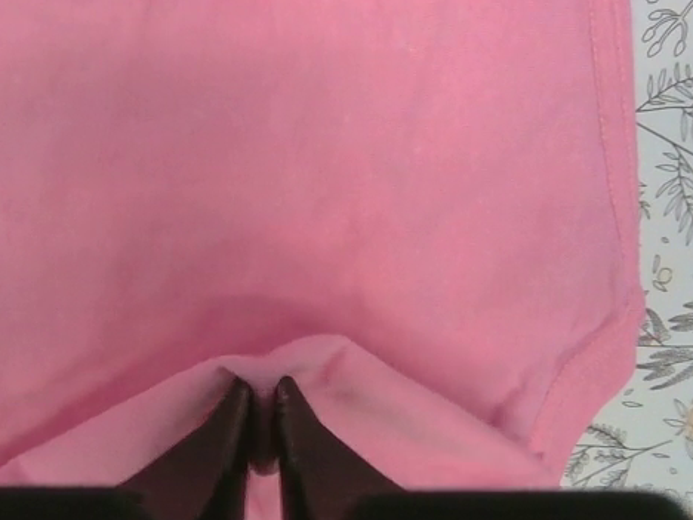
sideways move needed to align with the pink cloth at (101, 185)? [centimetres] Number only. Count right as positive. -> -5.2
What's the depth to the pink cloth? [centimetres] Number only. -> 18.6
